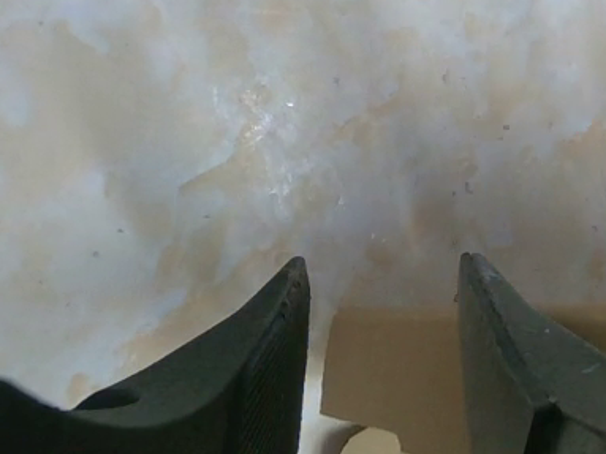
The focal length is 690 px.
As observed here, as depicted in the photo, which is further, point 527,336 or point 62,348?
point 62,348

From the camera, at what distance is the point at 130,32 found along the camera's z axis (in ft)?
0.602

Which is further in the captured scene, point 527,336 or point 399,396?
point 399,396

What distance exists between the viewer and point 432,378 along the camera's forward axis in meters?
0.167

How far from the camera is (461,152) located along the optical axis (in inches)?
9.12

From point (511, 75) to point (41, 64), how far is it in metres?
0.155

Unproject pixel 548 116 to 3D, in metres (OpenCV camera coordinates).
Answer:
(0.093, -0.042, 0.248)

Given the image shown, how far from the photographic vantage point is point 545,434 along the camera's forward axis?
0.222 feet

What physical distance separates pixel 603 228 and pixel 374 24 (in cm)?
12.9

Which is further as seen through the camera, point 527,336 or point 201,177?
point 201,177

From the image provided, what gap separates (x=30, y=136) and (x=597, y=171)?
0.203 m

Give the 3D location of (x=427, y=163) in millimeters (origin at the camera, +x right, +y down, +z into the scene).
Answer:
(42, -21, 226)

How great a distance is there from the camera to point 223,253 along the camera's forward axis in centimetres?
19.8

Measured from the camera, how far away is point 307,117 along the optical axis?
20.6 cm

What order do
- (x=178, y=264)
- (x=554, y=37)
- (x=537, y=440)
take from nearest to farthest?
(x=537, y=440)
(x=178, y=264)
(x=554, y=37)

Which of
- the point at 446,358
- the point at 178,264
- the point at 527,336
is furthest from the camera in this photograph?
the point at 178,264

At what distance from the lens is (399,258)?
22.3 centimetres

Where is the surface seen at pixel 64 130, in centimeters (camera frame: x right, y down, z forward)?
(-5.9, -2.5, 17.8)

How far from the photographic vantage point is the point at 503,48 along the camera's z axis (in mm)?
237

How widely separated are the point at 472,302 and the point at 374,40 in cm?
11.8

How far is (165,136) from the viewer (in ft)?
0.621

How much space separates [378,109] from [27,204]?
4.13 inches
